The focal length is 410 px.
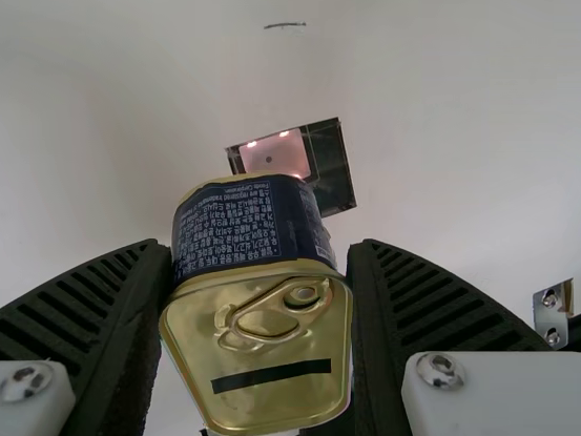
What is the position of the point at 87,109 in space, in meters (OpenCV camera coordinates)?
(-0.103, -0.055, 0.206)

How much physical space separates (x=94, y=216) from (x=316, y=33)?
15.8 cm

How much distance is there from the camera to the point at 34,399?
6.2 cm

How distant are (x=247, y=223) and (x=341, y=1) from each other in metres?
0.159

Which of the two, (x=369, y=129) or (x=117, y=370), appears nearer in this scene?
(x=117, y=370)

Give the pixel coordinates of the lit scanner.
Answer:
(278, 156)

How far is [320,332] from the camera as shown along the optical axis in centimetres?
12.3

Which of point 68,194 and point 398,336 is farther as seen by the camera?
point 68,194

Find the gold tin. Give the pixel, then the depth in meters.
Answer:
[268,364], 0.126 meters

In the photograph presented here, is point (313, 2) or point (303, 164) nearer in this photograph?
point (313, 2)

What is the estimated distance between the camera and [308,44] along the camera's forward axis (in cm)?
22.2

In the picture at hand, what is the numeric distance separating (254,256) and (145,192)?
0.136m

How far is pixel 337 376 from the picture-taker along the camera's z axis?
0.432ft

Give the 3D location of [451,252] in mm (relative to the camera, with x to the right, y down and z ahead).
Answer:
(114, 25, 290)

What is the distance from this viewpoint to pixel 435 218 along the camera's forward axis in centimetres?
27.8

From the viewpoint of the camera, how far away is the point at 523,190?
0.288 meters

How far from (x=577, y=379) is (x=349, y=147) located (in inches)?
7.67

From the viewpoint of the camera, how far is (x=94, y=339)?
0.084m

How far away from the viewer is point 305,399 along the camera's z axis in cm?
13.3
